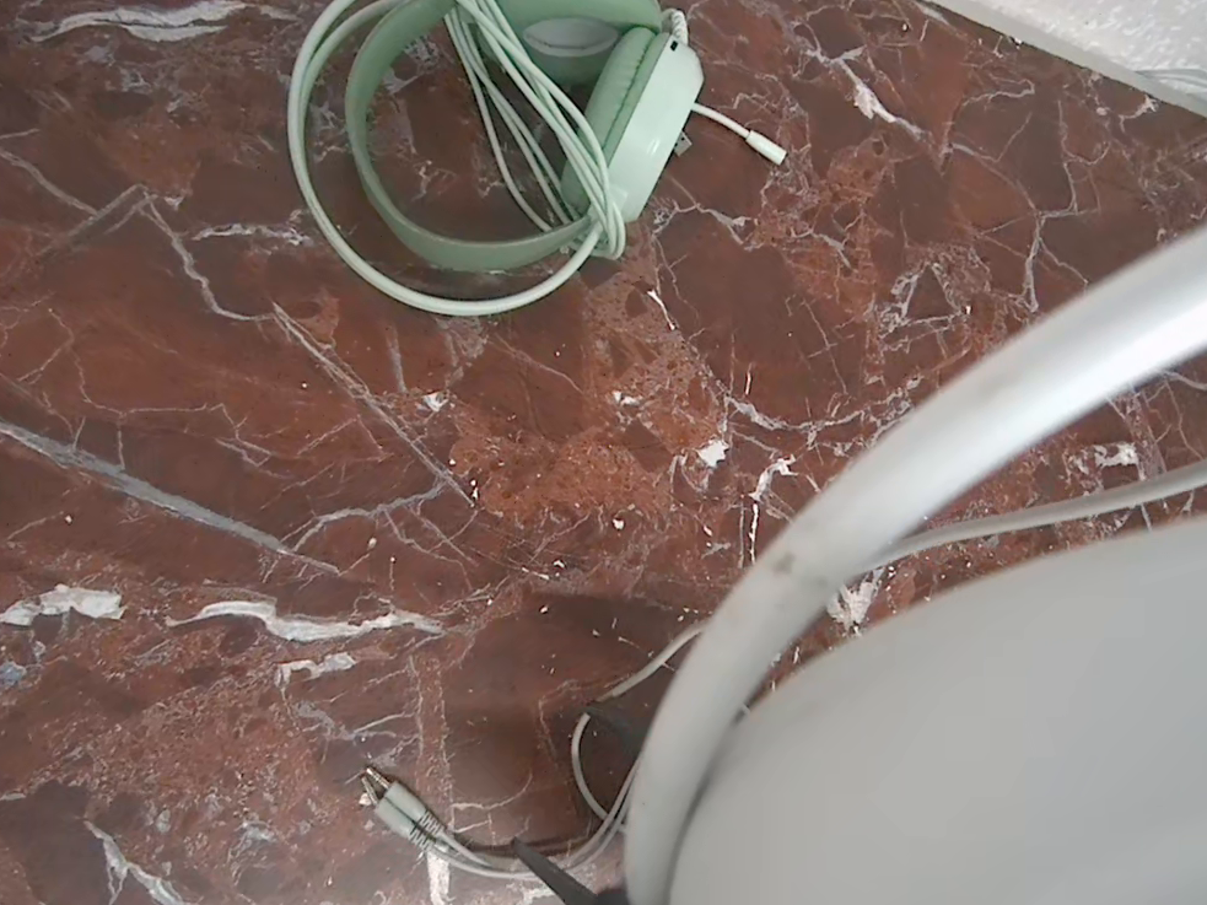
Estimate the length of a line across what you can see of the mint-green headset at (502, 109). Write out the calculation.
True size: about 22.3 cm
Edges: (314, 220), (671, 11)
Apparent size = sqrt((671 - 314)^2 + (220 - 11)^2) = 414 px
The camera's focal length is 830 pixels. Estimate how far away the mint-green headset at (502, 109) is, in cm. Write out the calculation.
Distance from the camera = focal length * true size / apparent size = 830 * 22.3 / 414 = 44.7 cm
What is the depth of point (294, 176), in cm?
44.3
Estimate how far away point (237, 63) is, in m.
0.440
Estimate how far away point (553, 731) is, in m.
0.456
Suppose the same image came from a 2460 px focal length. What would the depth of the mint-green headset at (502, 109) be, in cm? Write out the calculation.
Distance from the camera = focal length * true size / apparent size = 2460 * 22.3 / 414 = 132.5 cm
